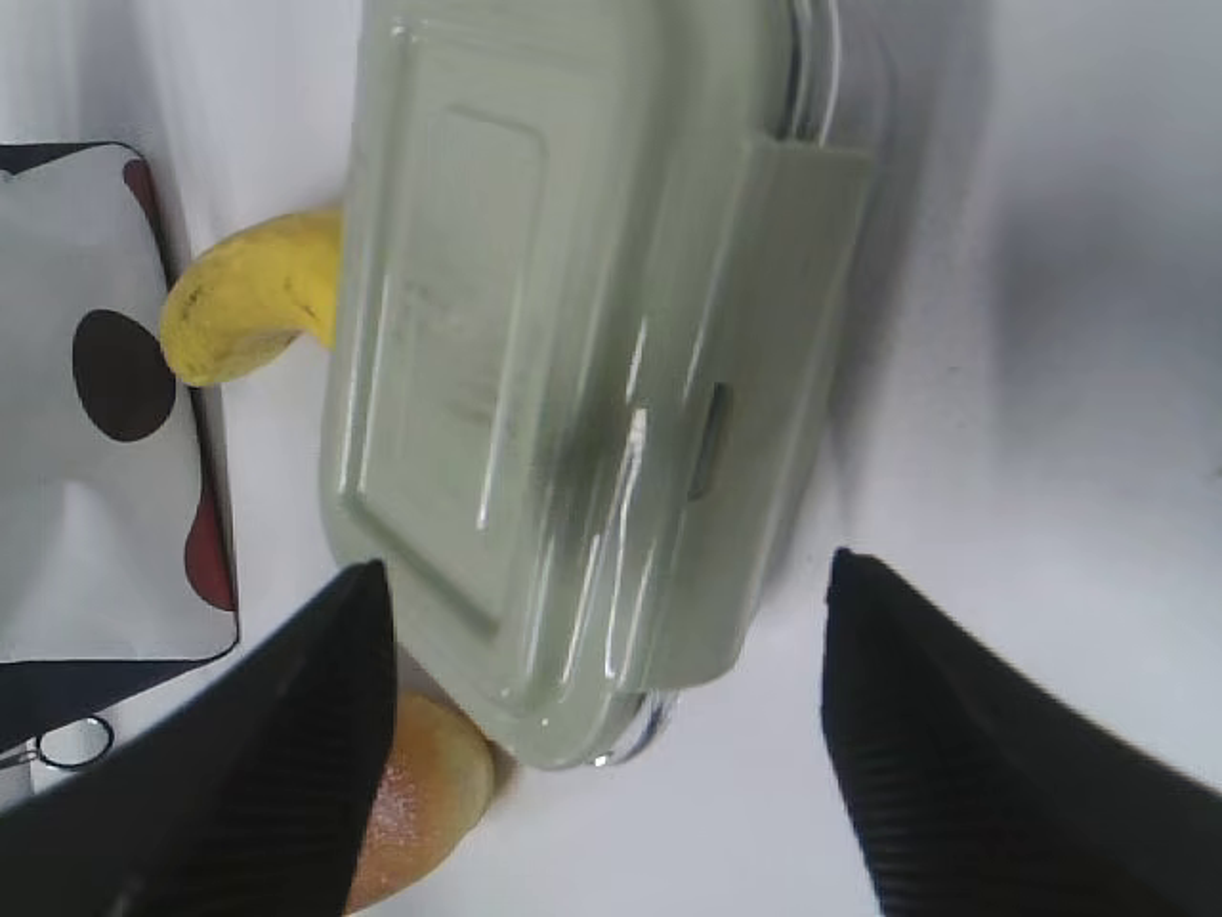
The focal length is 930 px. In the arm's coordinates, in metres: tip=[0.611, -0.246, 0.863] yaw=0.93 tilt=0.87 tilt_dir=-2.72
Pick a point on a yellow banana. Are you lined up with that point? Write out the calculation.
Yellow banana: at (264, 287)
Going straight down, the gripper lands at: (903, 542)
Offset right in the image ≈ -0.180 m
Offset up in the image ≈ 0.059 m
Image right, in the arm's axes = (cos(yaw), sin(yaw)) = (cos(0.93), sin(0.93)) = (0.598, 0.802)
Image up, in the arm's axes = (-sin(yaw), cos(yaw)) = (-0.802, 0.598)
Move = offset right × image right + offset up × image up = -0.180 × (0.598, 0.802) + 0.059 × (-0.802, 0.598) = (-0.155, -0.109) m
Goal = tip + move = (0.611, -0.246) + (-0.155, -0.109) = (0.456, -0.355) m
Distance to move = √((-0.155)² + (-0.109)²) = 0.189 m
Lined up (within 0.02 m)? 0.189 ≥ 0.02, so no
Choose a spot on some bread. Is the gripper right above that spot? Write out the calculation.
Bread: at (434, 793)
Going straight down, the gripper lands at: (903, 542)
Offset right in the image ≈ -0.120 m
Offset up in the image ≈ -0.077 m
Image right, in the arm's axes = (cos(yaw), sin(yaw)) = (cos(0.93), sin(0.93)) = (0.598, 0.802)
Image up, in the arm's axes = (-sin(yaw), cos(yaw)) = (-0.802, 0.598)
Move = offset right × image right + offset up × image up = -0.120 × (0.598, 0.802) + (-0.077) × (-0.802, 0.598) = (-0.010, -0.142) m
Goal = tip + move = (0.611, -0.246) + (-0.010, -0.142) = (0.601, -0.388) m
Distance to move = √((-0.010)² + (-0.142)²) = 0.142 m
Lined up (within 0.02 m)? 0.142 ≥ 0.02, so no
